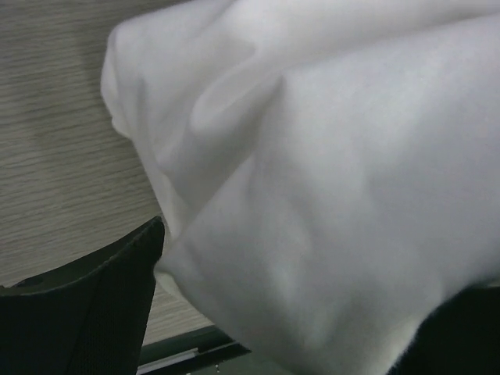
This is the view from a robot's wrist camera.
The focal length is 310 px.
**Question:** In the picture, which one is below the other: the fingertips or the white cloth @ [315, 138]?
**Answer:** The fingertips.

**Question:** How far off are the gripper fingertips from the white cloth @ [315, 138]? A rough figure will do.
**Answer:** Around 9 cm.

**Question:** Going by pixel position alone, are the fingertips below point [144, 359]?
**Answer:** No.

